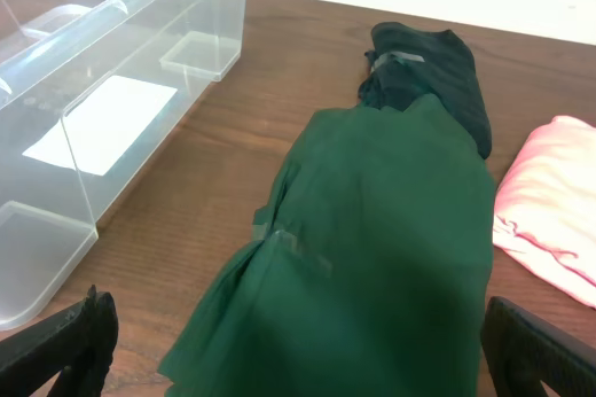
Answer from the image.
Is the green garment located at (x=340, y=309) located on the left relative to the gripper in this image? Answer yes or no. no
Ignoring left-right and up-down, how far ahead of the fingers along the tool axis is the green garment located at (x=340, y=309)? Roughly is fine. About 8 cm along the axis.
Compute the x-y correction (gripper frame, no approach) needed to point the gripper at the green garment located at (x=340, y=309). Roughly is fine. Move 2 cm right and 7 cm down.
